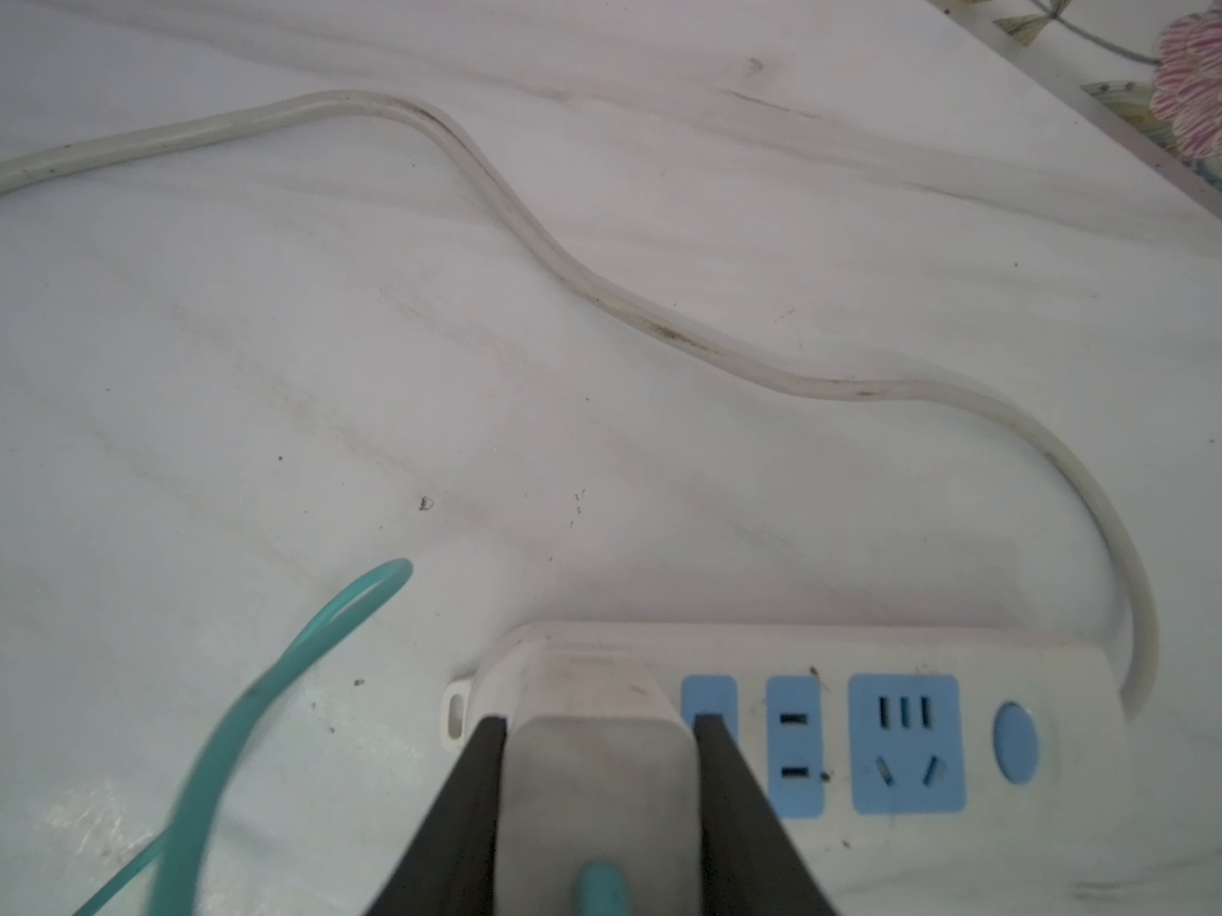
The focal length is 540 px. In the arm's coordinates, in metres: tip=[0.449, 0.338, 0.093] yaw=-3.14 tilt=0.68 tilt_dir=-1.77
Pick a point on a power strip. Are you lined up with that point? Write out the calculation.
Power strip: at (1072, 682)
Going straight down, the gripper lands at: (562, 675)
Error right in the picture: about 0.147 m
Error up in the picture: about 0.001 m
Picture right, in the arm's axes = (cos(yaw), sin(yaw)) = (cos(-3.14), sin(-3.14)) = (-1.000, -0.002)
Picture up, in the arm's axes = (-sin(yaw), cos(yaw)) = (0.002, -1.000)
Move = error right * picture right + error up * picture up = 0.147 * (-1.000, -0.002) + 0.001 * (0.002, -1.000) = (-0.147, -0.001) m
Goal = tip + move = (0.449, 0.338) + (-0.147, -0.001) = (0.302, 0.337) m
Distance to move = sqrt((-0.147)^2 + (-0.001)^2) = 0.147 m
Lined up (within 0.02 m)? 0.147 >= 0.02, so no
